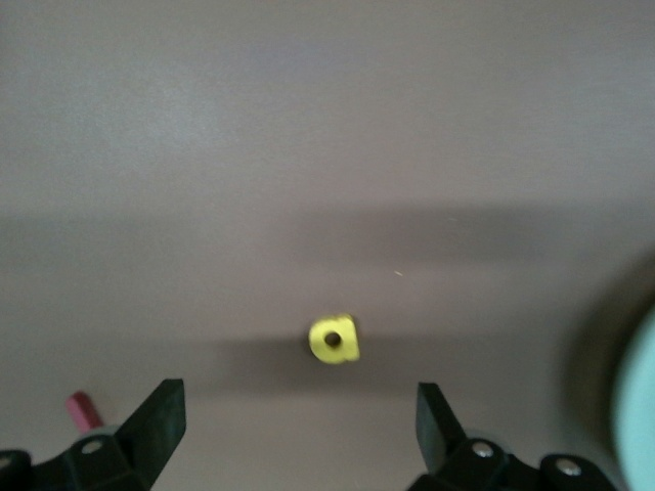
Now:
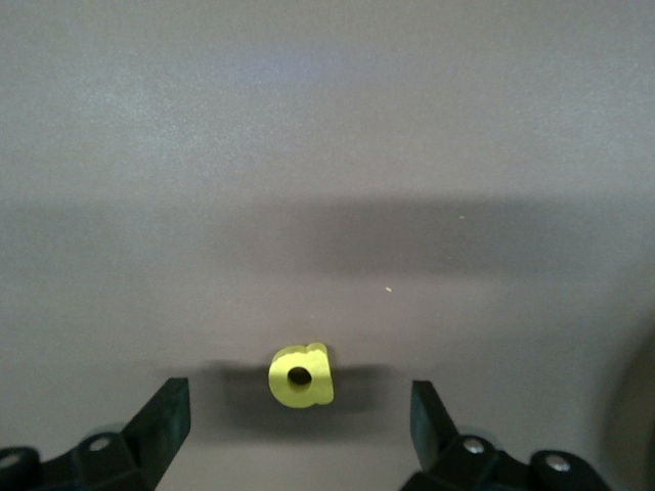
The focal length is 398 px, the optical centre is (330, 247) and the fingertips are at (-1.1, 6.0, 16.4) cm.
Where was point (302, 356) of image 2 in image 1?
[334, 323]
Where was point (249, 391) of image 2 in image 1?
[293, 350]
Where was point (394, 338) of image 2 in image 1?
[405, 310]
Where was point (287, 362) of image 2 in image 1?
[322, 328]
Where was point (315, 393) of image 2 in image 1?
[345, 352]
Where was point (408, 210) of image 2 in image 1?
[412, 213]
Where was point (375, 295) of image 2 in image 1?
[389, 278]
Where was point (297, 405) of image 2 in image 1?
[331, 361]
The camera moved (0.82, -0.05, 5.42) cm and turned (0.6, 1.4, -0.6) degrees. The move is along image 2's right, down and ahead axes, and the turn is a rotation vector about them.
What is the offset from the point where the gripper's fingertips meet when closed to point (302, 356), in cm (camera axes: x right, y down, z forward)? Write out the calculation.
Same point in image 1: (334, 323)
Lens distortion: small
Without the rotation = (334, 323) rotated by (-0.6, -1.4, 0.6) degrees = (323, 327)
Disparity in y = 327 - 356 = -29 px
Pixels from centre = 327 - 247 = 80 px
Depth = (focal length × move down - pixels from centre × move ahead) / disparity = (398 × (-0.05) - 80 × 5.42) / (-29) = (-19.9 - 433.6) / (-29) = -453.5 / (-29) = 15.6 cm
Right of the camera = (x - centre x) × depth / focal length = (302 - 330) × 15.6 / 398 = -1.1 cm
Down from the camera = (y - centre y) × depth / focal length = (356 - 247) × 15.6 / 398 = 4.3 cm
From the fingertips = (right, down, depth) - fingertips = (-1.1, 4.3, 15.6) - (-1.1, 6.0, 16.4) = (0.0, -1.7, -0.8) cm
Is that point where the fingertips would close? maybe
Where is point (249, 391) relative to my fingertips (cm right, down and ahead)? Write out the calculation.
Same point in image 1: (293, 350)
Lens distortion: small
Without the rotation = (293, 350) rotated by (-0.6, -1.4, 0.6) degrees = (282, 354)
Disparity in y = 354 - 391 = -37 px
Pixels from centre = 354 - 247 = 107 px
Depth = (focal length × move down - pixels from centre × move ahead) / disparity = (398 × (-0.05) - 107 × 5.42) / (-37) = (-19.9 - 579.94) / (-37) = -599.84 / (-37) = 16.2 cm
Right of the camera = (x - centre x) × depth / focal length = (249 - 330) × 16.2 / 398 = -3.3 cm
Down from the camera = (y - centre y) × depth / focal length = (391 - 247) × 16.2 / 398 = 5.9 cm
From the fingertips = (right, down, depth) - fingertips = (-3.3, 5.9, 16.2) - (-1.1, 6.0, 16.4) = (-2.2, -0.1, -0.2) cm
Is that point where the fingertips would close? maybe
